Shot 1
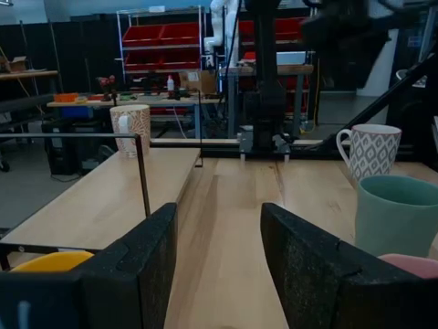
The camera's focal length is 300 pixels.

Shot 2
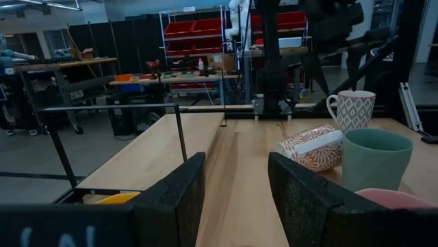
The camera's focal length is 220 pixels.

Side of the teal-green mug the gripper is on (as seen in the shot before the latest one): left
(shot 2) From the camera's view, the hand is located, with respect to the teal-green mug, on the left.
